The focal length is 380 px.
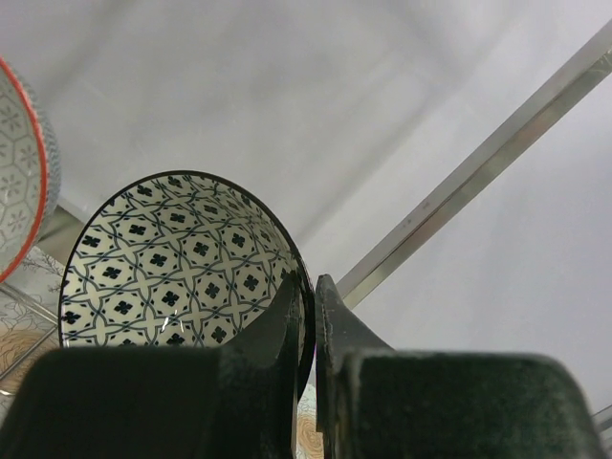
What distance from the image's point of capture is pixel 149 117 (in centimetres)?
29.3

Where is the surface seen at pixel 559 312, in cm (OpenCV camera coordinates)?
(24.5, 7.7, 36.2)

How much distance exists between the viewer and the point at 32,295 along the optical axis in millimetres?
218

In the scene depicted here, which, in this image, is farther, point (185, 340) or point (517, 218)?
point (517, 218)

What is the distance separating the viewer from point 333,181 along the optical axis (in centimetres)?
31.2

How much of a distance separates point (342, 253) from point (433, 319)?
0.119m

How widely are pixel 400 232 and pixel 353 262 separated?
6.04 inches

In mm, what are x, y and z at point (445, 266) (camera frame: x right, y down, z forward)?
(125, 30, 345)

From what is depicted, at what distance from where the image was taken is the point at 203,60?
0.898 feet

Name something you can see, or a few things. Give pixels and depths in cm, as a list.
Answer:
- black-patterned bowl (172, 268): 17.2 cm
- red-rimmed bowl (17, 172): 16.7 cm

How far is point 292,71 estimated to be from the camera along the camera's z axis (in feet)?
0.906

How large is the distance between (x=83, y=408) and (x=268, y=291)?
0.136 meters

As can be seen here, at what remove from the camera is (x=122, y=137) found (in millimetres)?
301

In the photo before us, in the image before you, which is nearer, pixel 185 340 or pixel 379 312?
pixel 185 340

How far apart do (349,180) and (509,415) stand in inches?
11.33

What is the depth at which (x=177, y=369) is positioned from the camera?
0.033m

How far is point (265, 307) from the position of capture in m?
0.166

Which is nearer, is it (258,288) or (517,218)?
(258,288)
